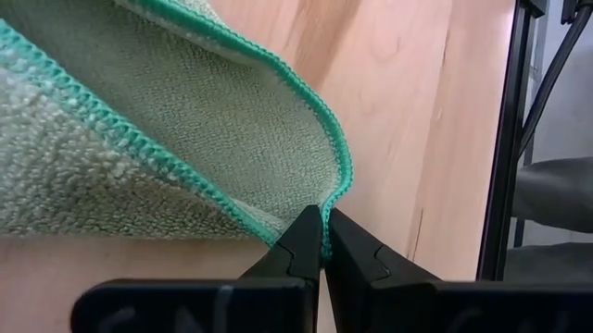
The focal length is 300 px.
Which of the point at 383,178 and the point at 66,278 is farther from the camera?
the point at 383,178

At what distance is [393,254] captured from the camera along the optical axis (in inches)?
2.70

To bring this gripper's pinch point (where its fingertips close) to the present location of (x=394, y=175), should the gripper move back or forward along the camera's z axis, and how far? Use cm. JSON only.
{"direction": "forward", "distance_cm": 3.1}

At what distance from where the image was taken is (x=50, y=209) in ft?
0.266

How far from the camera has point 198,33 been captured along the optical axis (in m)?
0.101

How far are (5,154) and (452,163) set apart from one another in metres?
0.177

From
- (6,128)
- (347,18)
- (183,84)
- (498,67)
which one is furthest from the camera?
(498,67)

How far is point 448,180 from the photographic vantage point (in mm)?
156

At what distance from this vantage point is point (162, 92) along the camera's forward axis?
0.322 feet

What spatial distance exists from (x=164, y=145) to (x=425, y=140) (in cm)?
12.0

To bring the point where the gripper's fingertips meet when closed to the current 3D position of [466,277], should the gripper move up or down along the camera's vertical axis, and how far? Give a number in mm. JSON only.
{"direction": "down", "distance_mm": 39}

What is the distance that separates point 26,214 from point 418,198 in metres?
0.147

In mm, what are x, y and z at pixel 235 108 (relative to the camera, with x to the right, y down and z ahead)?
(-23, -22, 108)

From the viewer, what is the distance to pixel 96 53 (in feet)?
0.299

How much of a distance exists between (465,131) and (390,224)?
0.072 m

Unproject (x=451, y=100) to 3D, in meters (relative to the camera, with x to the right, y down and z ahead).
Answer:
(0.082, -0.037, 0.160)

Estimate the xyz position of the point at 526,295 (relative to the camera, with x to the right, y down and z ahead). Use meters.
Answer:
(0.027, 0.015, 0.035)

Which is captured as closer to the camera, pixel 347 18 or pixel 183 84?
pixel 183 84

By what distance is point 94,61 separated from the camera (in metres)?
0.091

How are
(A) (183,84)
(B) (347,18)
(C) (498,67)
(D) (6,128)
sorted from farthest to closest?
(C) (498,67) > (B) (347,18) > (A) (183,84) > (D) (6,128)

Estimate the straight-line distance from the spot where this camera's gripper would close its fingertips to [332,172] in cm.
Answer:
2.1

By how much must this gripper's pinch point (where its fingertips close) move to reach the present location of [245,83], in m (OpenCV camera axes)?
(-0.030, -0.050, 0.000)

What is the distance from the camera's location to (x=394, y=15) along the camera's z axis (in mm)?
146

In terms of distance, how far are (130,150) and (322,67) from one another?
3.19 inches

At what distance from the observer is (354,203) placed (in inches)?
5.11

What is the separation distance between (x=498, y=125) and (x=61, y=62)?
8.20 inches

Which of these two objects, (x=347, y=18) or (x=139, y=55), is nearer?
(x=139, y=55)
